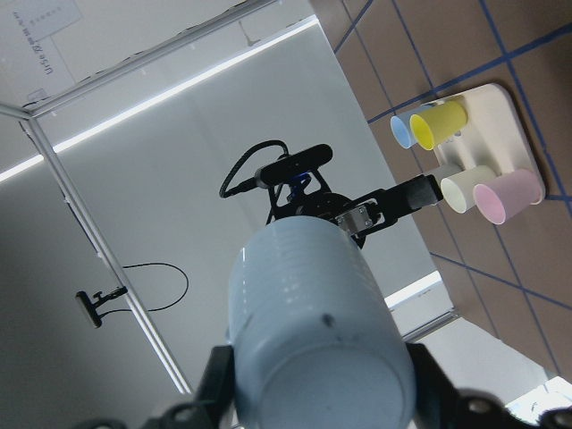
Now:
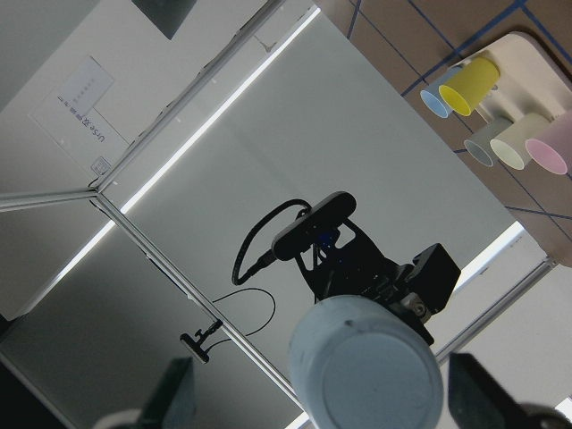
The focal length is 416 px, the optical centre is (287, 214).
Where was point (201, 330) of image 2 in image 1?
[101, 292]
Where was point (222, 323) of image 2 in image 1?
[126, 292]
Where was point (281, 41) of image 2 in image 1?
[265, 39]
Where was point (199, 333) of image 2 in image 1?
[98, 296]
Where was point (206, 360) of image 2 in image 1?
[97, 325]
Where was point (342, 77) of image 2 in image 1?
[313, 93]
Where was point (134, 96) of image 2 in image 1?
[99, 39]
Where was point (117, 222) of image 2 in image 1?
[45, 156]
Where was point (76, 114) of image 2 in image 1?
[28, 37]
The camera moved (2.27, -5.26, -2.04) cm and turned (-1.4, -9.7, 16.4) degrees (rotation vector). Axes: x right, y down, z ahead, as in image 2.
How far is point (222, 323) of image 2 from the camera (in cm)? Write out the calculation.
Same point in image 1: (126, 292)
Lens distortion: small
With the camera's turn undone = (126, 292) rotated by (1.4, 9.7, -16.4) degrees = (228, 309)
Disparity in y = 309 − 323 = -14 px
Pixels from centre = 309 − 214 = 95 px
Depth = (focal length × move down − pixels from centre × move ahead) / disparity = (416 × (-5.26) − 95 × (-2.04)) / (-14) = (-2188.16 − (-193.8)) / (-14) = -1994.36 / (-14) = 142.5 cm
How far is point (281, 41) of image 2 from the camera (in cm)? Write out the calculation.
Same point in image 1: (265, 39)
Lens distortion: small
With the camera's turn undone = (265, 39) rotated by (1.4, 9.7, -16.4) degrees = (284, 31)
Disparity in y = 31 − 41 = -10 px
Pixels from centre = 31 − 214 = -183 px
Depth = (focal length × move down − pixels from centre × move ahead) / disparity = (416 × (-5.26) − (-183) × (-2.04)) / (-10) = (-2188.16 − 373.32) / (-10) = -2561.48 / (-10) = 256.1 cm
